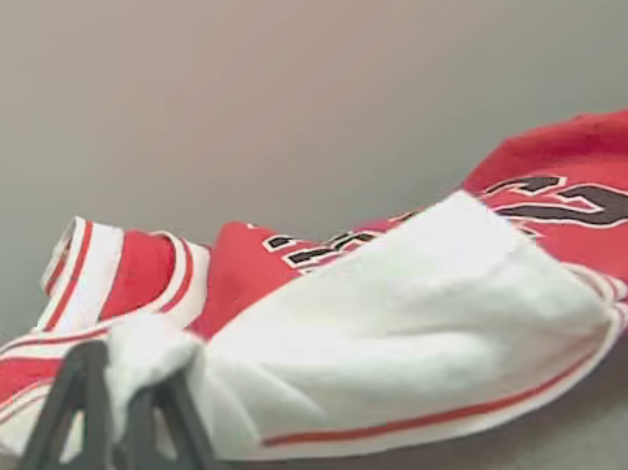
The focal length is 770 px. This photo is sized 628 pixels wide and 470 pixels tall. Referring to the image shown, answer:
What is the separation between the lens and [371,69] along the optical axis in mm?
535

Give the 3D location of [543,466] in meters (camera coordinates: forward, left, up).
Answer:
(0.231, -0.062, -0.065)

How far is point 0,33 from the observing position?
15.36 inches

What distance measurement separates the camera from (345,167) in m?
0.571

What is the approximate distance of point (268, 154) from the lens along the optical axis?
0.529 m

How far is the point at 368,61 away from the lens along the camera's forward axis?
20.91 inches

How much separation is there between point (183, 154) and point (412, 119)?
171mm

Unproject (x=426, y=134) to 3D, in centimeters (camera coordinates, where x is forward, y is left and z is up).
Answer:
(59.3, -7.4, 7.0)

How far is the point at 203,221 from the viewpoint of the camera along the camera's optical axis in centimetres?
52.8

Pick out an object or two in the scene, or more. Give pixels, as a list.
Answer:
- white sleeve (415, 341)

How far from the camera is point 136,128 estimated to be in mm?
465

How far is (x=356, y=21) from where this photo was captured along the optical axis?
1.671 feet
